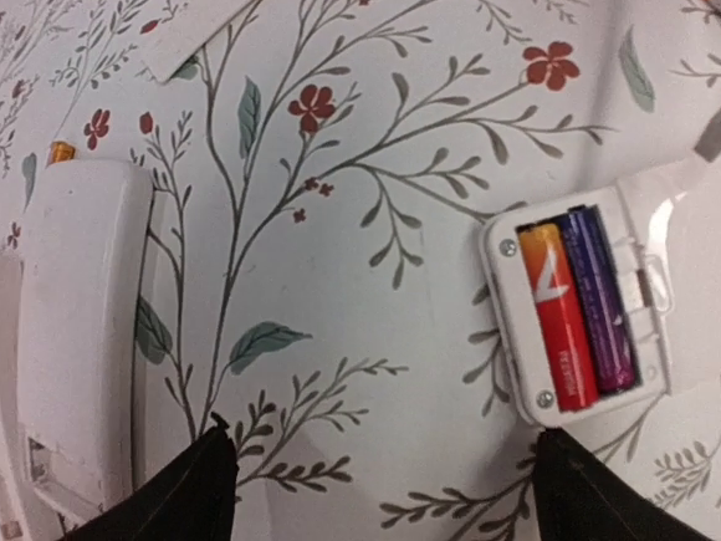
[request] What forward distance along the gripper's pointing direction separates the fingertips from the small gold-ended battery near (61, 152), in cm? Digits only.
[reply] 7.3
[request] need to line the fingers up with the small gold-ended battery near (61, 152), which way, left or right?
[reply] left
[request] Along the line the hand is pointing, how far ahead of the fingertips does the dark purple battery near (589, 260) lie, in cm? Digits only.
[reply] 1.6
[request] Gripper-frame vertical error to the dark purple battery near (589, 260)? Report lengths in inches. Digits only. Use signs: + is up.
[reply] 1.7
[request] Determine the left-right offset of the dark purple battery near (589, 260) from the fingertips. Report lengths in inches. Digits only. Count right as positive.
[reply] 1.8
